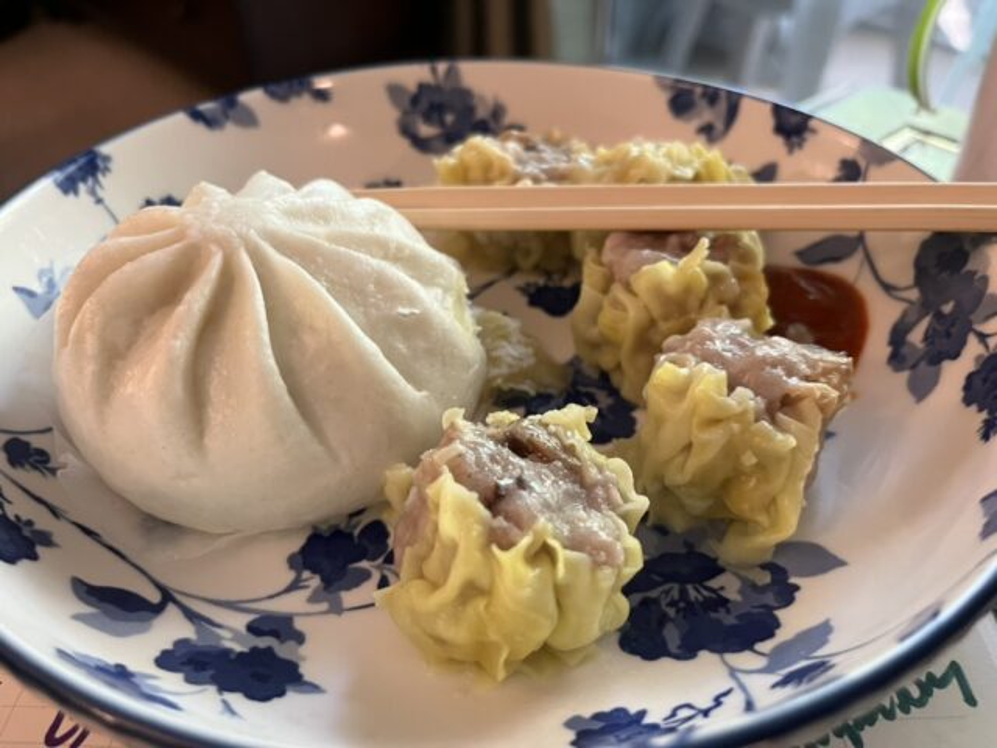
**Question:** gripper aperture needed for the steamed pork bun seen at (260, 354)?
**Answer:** About 82 millimeters.

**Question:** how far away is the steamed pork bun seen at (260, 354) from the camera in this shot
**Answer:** About 286 millimeters.

